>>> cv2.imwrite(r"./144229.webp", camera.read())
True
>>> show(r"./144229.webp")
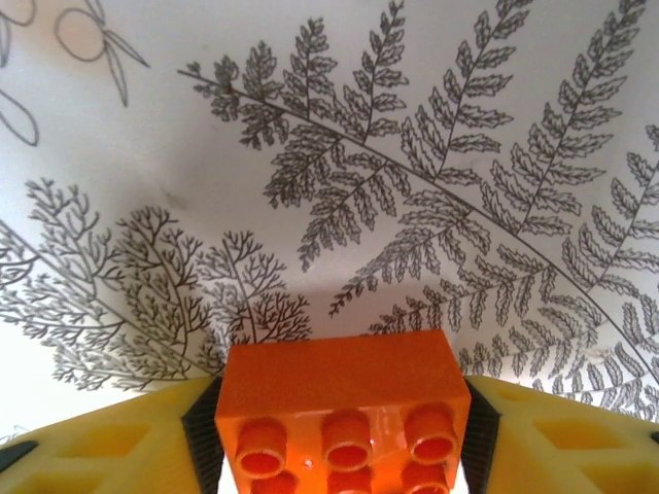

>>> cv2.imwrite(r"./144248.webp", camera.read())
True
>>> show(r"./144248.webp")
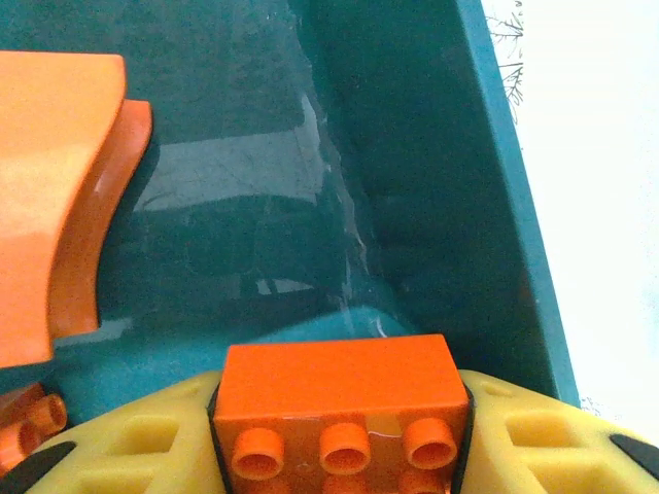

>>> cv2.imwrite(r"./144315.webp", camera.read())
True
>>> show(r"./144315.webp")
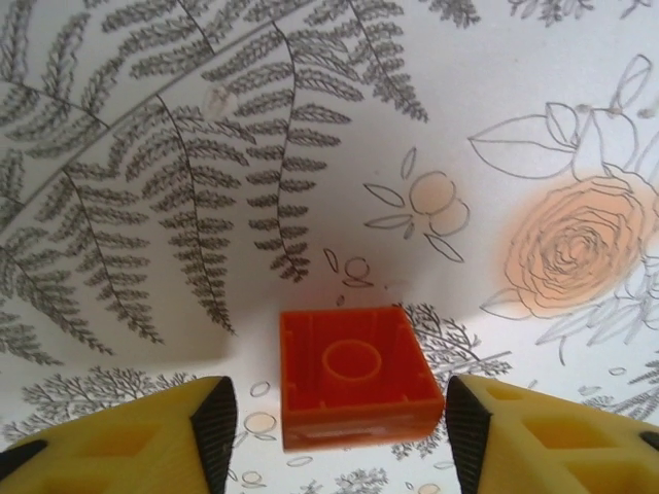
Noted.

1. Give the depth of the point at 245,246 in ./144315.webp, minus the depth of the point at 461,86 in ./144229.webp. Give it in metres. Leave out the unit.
0.026
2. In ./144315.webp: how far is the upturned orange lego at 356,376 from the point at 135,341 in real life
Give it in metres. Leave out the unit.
0.056
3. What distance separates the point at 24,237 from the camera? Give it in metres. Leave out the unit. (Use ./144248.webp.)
0.079
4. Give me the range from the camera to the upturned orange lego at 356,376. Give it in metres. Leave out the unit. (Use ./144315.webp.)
0.086
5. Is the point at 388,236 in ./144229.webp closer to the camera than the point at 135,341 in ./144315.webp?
Yes.
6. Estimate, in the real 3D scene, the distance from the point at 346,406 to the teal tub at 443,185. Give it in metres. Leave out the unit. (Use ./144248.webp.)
0.052
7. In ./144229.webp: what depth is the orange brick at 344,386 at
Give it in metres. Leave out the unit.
0.077
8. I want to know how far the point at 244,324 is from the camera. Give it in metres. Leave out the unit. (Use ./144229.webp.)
0.086
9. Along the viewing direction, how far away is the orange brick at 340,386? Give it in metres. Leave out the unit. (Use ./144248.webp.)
0.078
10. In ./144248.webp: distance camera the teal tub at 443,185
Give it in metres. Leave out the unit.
0.092
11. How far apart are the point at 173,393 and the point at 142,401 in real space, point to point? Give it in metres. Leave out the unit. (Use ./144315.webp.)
0.006
